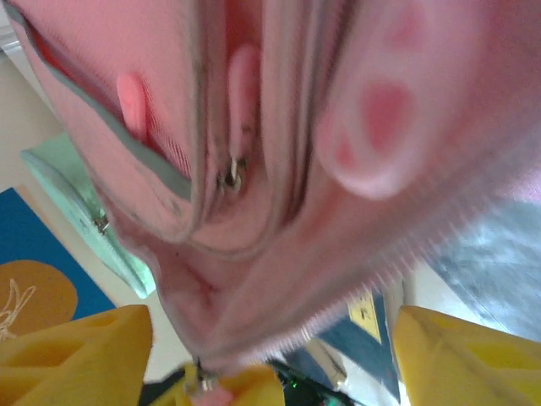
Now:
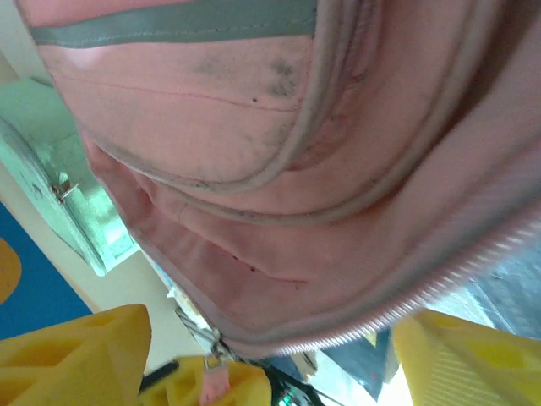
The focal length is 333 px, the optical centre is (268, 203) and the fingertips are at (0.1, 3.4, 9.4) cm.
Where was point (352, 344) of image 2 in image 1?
[364, 344]
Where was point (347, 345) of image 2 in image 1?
[360, 345]
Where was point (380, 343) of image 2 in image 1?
[385, 341]
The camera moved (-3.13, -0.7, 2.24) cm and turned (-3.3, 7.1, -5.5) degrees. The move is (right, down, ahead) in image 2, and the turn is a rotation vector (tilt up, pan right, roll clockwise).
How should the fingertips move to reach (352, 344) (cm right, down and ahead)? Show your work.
Match in image 1: (364, 344)
Lens distortion: small
Without the rotation = (364, 344) rotated by (3.3, -7.1, 5.5) degrees = (307, 325)
Parallax in x = 307 - 352 = -45 px
Pixels from centre = 307 - 268 = 39 px
Depth = (focal length * move right - pixels from centre * move ahead) / parallax = (333 * (-3.13) - 39 * 2.24) / (-45) = (-1042.29 - 87.36) / (-45) = -1129.65 / (-45) = 25.1 cm
Right of the camera = (x - centre x) * depth / focal length = (352 - 268) * 25.1 / 333 = 6.3 cm
Down from the camera = (y - centre y) * depth / focal length = (344 - 203) * 25.1 / 333 = 10.6 cm
Offset = (right, down, depth) - fingertips = (6.3, 10.6, 25.1) - (0.1, 3.4, 9.4) = (6.2, 7.2, 15.7) cm
Between the fingers? no
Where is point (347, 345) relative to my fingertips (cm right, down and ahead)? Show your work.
Match in image 1: (360, 345)
Lens distortion: small
Without the rotation = (360, 345) rotated by (3.3, -7.1, 5.5) degrees = (303, 326)
Parallax in x = 303 - 347 = -44 px
Pixels from centre = 303 - 268 = 35 px
Depth = (focal length * move right - pixels from centre * move ahead) / parallax = (333 * (-3.13) - 35 * 2.24) / (-44) = (-1042.29 - 78.4) / (-44) = -1120.69 / (-44) = 25.5 cm
Right of the camera = (x - centre x) * depth / focal length = (347 - 268) * 25.5 / 333 = 6.0 cm
Down from the camera = (y - centre y) * depth / focal length = (345 - 203) * 25.5 / 333 = 10.9 cm
Offset = (right, down, depth) - fingertips = (6.0, 10.9, 25.5) - (0.1, 3.4, 9.4) = (5.9, 7.5, 16.1) cm
Between the fingers? no
